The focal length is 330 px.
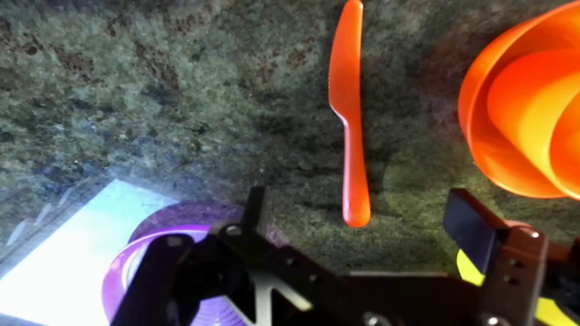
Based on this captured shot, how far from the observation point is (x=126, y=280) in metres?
0.315

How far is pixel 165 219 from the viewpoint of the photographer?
293mm

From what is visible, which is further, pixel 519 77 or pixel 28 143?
pixel 28 143

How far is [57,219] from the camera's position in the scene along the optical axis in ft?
0.977

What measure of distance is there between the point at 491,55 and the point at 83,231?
348mm

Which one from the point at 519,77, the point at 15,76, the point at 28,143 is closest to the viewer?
the point at 519,77

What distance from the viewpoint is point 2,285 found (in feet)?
1.093

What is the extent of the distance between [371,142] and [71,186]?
0.252 m

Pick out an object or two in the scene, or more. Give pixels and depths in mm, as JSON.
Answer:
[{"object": "cup", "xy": [521, 99], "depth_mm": 183}]

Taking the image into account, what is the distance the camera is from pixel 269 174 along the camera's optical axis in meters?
0.272

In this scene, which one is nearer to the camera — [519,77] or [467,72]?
[519,77]

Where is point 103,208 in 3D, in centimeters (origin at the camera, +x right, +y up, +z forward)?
(-16.5, -3.8, 29.1)

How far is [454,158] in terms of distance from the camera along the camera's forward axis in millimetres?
260

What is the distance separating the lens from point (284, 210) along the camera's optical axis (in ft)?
0.936

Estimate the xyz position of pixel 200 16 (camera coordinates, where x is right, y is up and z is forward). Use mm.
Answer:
(-62, 100, 224)

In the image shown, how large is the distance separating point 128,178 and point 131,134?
41mm

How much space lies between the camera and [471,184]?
26.8cm

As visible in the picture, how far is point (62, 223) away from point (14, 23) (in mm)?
166
